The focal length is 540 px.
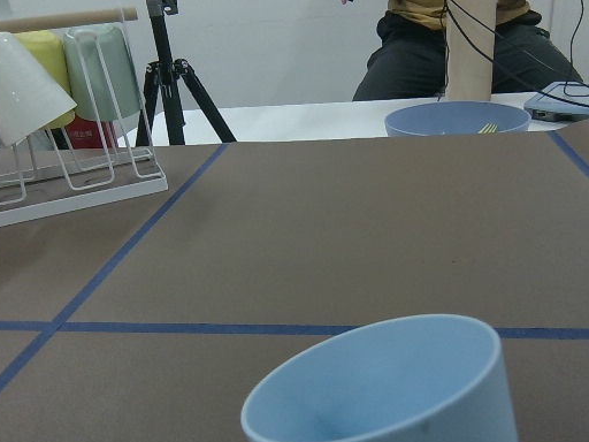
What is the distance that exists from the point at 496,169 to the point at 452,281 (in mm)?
223

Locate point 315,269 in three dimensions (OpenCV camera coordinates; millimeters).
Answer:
(15, 35, 386)

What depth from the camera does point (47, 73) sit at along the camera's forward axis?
510mm

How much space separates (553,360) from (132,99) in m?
0.475

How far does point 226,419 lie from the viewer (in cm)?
26.0

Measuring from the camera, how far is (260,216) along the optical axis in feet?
1.578

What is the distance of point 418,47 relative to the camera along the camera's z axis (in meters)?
1.496

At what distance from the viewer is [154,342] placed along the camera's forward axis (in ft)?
1.065

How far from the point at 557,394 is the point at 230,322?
0.188 meters

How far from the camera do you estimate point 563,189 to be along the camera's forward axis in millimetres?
472

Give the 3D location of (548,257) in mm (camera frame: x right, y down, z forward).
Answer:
(178, 25, 368)

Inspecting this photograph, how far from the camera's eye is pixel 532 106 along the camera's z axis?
41.04 inches

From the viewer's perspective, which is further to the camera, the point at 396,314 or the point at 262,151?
the point at 262,151

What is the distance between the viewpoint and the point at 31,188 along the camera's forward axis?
1.974 ft

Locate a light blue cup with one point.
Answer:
(396, 423)

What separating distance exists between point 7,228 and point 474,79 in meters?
0.992

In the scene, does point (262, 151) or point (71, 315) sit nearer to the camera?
point (71, 315)

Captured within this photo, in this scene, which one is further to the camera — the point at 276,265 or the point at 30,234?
the point at 30,234
